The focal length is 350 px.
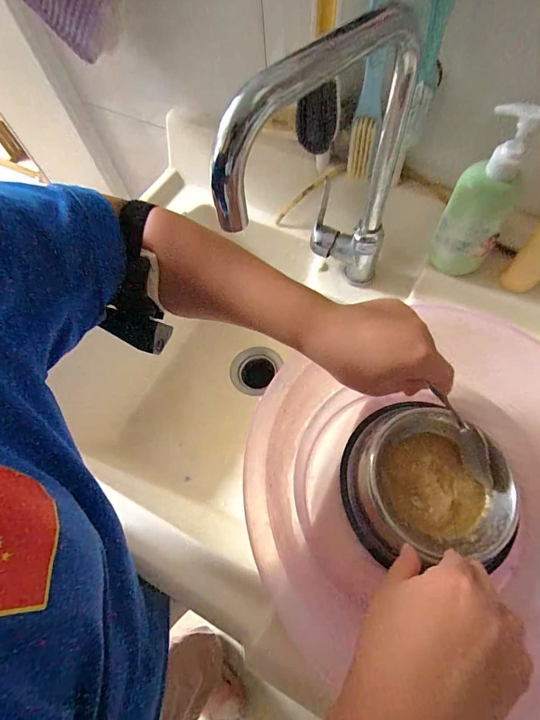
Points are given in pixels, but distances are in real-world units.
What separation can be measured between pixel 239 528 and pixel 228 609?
20.8 centimetres

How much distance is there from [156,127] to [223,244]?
633mm

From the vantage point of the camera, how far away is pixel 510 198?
349mm

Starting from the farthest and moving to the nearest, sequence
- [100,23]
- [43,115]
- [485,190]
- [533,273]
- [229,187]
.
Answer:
[43,115] > [100,23] > [533,273] > [485,190] > [229,187]

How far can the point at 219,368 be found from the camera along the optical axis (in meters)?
0.76

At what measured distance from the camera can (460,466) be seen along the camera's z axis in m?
0.33

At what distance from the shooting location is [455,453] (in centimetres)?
33.7

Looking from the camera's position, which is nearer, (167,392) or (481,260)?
(481,260)

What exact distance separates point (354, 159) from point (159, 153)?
549 mm

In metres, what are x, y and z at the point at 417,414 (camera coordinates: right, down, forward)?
(0.145, 0.054, 0.337)

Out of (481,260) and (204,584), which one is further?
(481,260)

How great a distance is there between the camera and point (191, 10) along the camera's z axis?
0.49m

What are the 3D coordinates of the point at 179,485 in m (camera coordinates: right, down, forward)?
(-0.157, 0.222, 0.635)

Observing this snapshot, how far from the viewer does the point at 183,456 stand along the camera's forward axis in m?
0.67

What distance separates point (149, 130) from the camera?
0.76 meters

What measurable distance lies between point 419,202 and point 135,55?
0.55 m

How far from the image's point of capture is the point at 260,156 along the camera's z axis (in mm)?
627

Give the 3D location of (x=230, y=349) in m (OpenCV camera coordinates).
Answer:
(-0.082, -0.022, 0.755)

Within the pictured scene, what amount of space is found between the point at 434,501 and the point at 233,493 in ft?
1.28

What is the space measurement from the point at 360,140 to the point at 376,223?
10.7cm

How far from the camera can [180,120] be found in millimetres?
578

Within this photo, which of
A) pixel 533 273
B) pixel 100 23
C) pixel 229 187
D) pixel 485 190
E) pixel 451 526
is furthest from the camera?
pixel 100 23

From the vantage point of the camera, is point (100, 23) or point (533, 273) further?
point (100, 23)
